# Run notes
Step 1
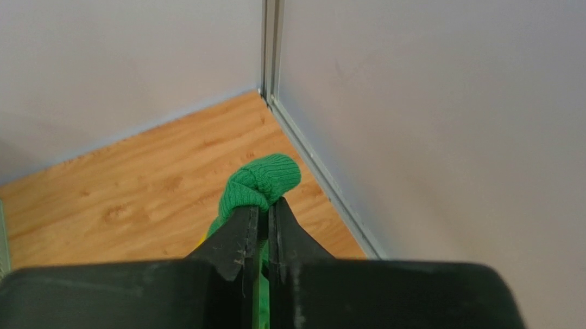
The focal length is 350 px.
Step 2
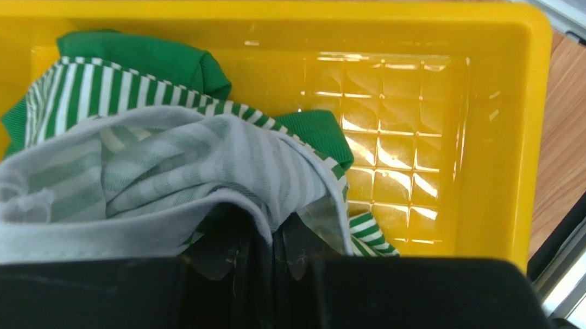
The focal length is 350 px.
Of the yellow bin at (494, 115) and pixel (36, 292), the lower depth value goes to pixel (36, 292).
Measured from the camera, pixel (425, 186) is 26 centimetres away.
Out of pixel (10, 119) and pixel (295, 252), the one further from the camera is pixel (10, 119).
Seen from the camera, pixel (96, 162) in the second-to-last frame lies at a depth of 65 centimetres.
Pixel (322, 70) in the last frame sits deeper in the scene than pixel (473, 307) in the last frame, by 23 centimetres.
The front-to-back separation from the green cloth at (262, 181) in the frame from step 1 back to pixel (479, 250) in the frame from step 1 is 30 centimetres.
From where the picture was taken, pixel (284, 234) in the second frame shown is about 10 centimetres away.
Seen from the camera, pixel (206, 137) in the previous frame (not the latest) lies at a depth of 71 centimetres.
